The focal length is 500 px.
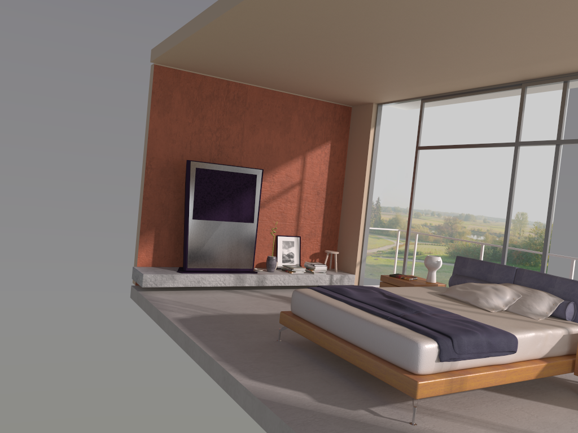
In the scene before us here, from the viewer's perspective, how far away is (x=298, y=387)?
398cm

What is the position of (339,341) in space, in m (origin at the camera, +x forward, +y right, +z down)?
(4.29, 0.43, 1.08)

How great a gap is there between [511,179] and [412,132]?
1919 cm

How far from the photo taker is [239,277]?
7.34 metres

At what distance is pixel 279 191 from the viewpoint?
8.22 metres

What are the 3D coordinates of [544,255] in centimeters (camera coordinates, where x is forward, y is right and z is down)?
(572, 292, 45)

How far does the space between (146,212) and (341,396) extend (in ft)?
14.2

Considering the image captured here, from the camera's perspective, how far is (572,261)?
20.3 ft

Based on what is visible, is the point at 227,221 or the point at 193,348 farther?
the point at 227,221

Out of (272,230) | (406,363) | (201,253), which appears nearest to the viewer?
(406,363)

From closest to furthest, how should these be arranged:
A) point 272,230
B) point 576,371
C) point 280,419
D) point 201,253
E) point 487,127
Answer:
1. point 280,419
2. point 576,371
3. point 201,253
4. point 272,230
5. point 487,127

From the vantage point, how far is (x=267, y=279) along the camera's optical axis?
24.9 feet

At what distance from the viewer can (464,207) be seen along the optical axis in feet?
79.9

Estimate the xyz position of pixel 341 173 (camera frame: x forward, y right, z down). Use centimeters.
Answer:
(881, 93, -76)

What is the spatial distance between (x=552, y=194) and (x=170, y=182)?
499 centimetres

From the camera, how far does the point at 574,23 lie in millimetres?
4140

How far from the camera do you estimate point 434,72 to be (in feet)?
19.9

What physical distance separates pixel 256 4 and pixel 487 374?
3628 millimetres

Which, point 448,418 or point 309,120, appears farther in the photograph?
point 309,120

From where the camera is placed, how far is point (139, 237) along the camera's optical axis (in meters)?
7.15

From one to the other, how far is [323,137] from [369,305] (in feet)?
14.9

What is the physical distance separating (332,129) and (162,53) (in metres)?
3.28
